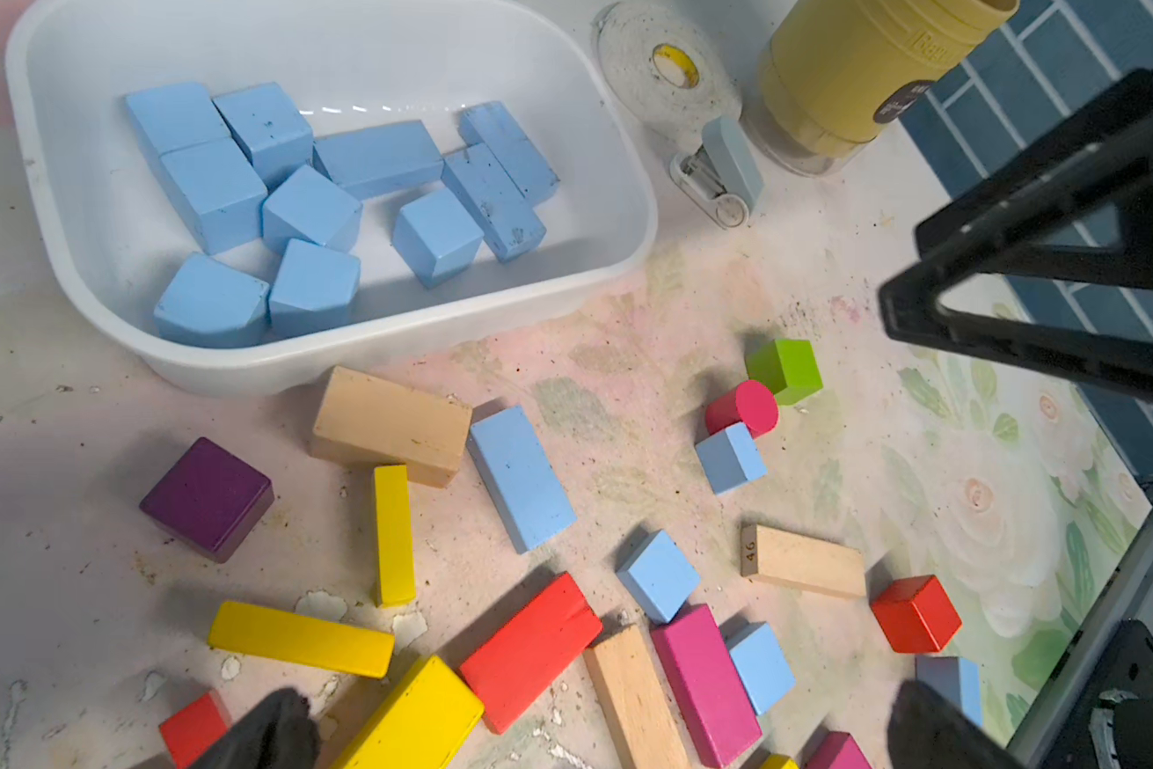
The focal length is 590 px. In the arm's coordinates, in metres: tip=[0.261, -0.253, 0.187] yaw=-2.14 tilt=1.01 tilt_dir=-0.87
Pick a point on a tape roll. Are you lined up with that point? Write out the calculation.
Tape roll: pixel (660, 63)
Where the gripper would land if lowered straight down: (424, 685)
Offset right in the picture ≈ 0.130 m
Offset up in the picture ≈ 0.396 m
Picture right, in the arm's axes = (cos(yaw), sin(yaw)) = (cos(-2.14), sin(-2.14)) = (-0.539, -0.842)
Picture up, in the arm's axes = (-sin(yaw), cos(yaw)) = (0.842, -0.539)
Move = offset right × picture right + offset up × picture up = 0.130 × (-0.539, -0.842) + 0.396 × (0.842, -0.539) = (0.263, -0.323) m
Goal = tip + move = (0.261, -0.253) + (0.263, -0.323) = (0.524, -0.576) m
Distance to move = √(0.263² + (-0.323)²) = 0.417 m
Lined up (within 0.02 m)? 0.417 ≥ 0.02, so no
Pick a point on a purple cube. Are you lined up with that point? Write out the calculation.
Purple cube: pixel (208, 500)
Where the gripper would land if lowered straight down: (424, 685)
Offset right in the picture ≈ -0.081 m
Offset up in the picture ≈ 0.055 m
Picture right, in the arm's axes = (cos(yaw), sin(yaw)) = (cos(-2.14), sin(-2.14)) = (-0.539, -0.842)
Picture up, in the arm's axes = (-sin(yaw), cos(yaw)) = (0.842, -0.539)
Move = offset right × picture right + offset up × picture up = -0.081 × (-0.539, -0.842) + 0.055 × (0.842, -0.539) = (0.090, 0.039) m
Goal = tip + move = (0.261, -0.253) + (0.090, 0.039) = (0.351, -0.214) m
Distance to move = √(0.090² + 0.039²) = 0.098 m
Lined up (within 0.02 m)? 0.098 ≥ 0.02, so no
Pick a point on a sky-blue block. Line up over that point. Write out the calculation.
Sky-blue block: pixel (507, 452)
Where the gripper would land if lowered straight down: (424, 685)
Offset right in the picture ≈ 0.029 m
Offset up in the picture ≈ 0.090 m
Picture right, in the arm's axes = (cos(yaw), sin(yaw)) = (cos(-2.14), sin(-2.14)) = (-0.539, -0.842)
Picture up, in the arm's axes = (-sin(yaw), cos(yaw)) = (0.842, -0.539)
Move = offset right × picture right + offset up × picture up = 0.029 × (-0.539, -0.842) + 0.090 × (0.842, -0.539) = (0.060, -0.073) m
Goal = tip + move = (0.261, -0.253) + (0.060, -0.073) = (0.321, -0.326) m
Distance to move = √(0.060² + (-0.073)²) = 0.094 m
Lined up already (within 0.02 m)? 0.094 ≥ 0.02, so no
